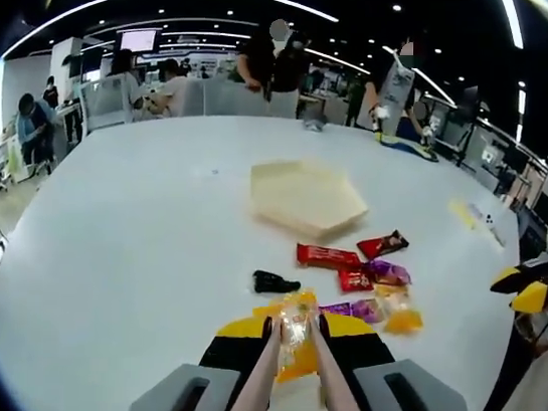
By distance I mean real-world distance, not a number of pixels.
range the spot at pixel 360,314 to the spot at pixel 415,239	0.24 meters
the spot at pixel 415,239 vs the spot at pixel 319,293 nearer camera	The spot at pixel 319,293
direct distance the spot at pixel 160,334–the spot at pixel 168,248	0.11 meters
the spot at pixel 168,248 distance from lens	0.24 meters
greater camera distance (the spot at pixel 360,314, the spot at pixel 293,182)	The spot at pixel 293,182
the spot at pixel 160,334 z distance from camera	0.15 meters
